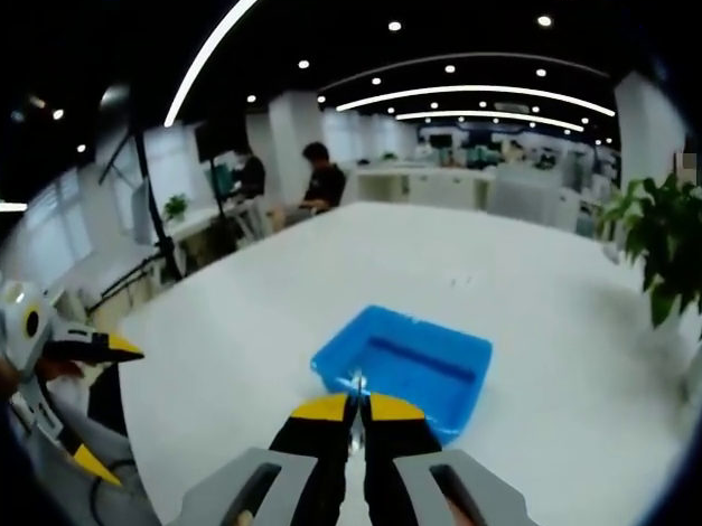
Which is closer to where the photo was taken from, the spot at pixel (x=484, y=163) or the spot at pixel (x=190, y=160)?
spot at pixel (x=190, y=160)
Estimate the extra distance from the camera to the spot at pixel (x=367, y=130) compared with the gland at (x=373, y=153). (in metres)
not in this picture
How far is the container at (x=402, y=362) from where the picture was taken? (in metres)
0.281
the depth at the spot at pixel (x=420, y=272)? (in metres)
0.484
